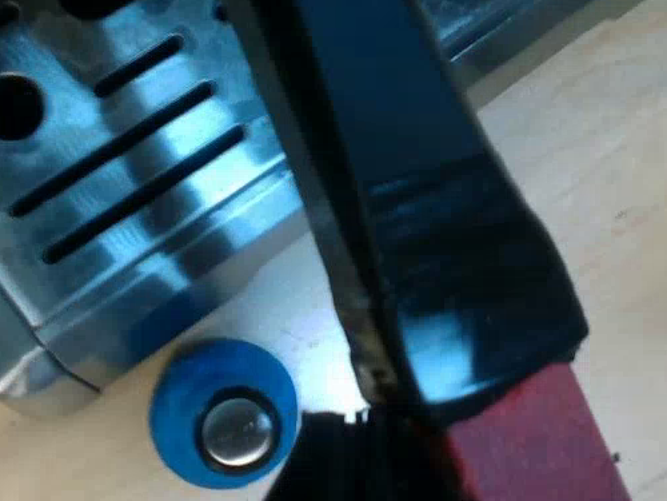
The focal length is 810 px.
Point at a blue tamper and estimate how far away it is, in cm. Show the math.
Location: (224, 413)
Edge pixels: (223, 340), (223, 488)
Size in the image = 488 - 340 = 148 px
Physical size ≈ 5.0 cm
Distance from the camera = focal length * physical size / size in the image = 810 * 5.0 / 148 = 27.4 cm
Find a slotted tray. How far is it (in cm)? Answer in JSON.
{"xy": [107, 120], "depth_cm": 22.7}
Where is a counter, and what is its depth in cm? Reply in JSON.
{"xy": [654, 147], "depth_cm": 33.1}
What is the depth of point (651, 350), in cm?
32.3
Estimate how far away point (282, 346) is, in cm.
29.0
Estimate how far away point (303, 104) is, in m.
0.102
